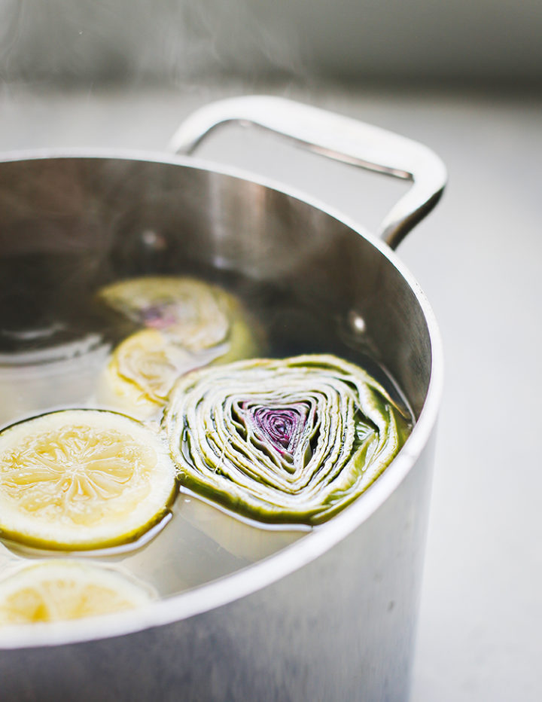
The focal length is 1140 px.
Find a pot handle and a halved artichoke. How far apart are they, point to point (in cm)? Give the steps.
Pot handle: at (335, 148), depth: about 46.8 cm
Halved artichoke: at (283, 436), depth: about 42.3 cm
Gap in the image plane: about 11.7 cm
Depth gap = 46.8 - 42.3 = 4.5 cm
Straight-line distance = sqrt(gap in the image plane^2 + depth gap^2) = sqrt(11.7^2 + 4.5^2) = 12.5 cm
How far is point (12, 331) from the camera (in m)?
0.50
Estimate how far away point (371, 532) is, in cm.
31.0
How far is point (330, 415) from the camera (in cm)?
42.8
